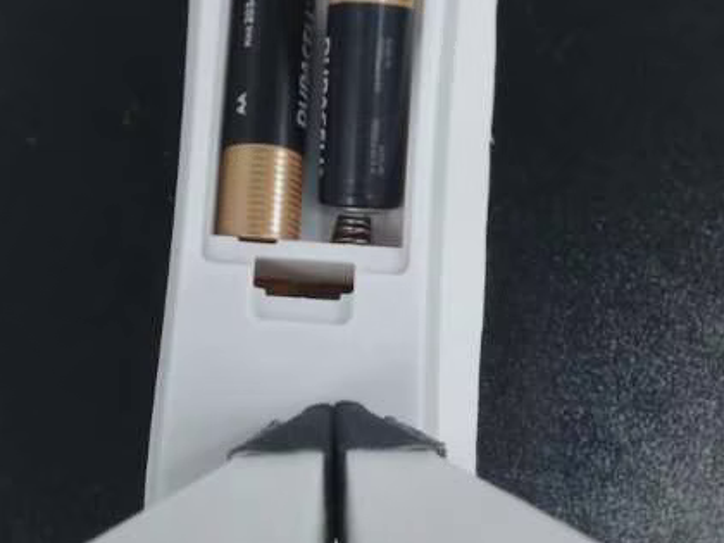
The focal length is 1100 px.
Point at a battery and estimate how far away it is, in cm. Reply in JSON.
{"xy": [268, 93], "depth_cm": 17.5}
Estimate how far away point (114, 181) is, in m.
0.20
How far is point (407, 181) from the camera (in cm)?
17.8
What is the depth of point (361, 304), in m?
0.17
